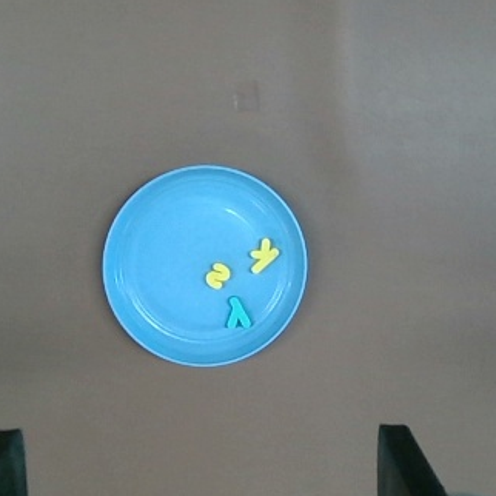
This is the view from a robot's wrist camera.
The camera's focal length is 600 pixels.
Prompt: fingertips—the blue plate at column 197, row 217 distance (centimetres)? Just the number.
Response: 43.6

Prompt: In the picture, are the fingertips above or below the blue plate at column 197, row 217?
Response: below

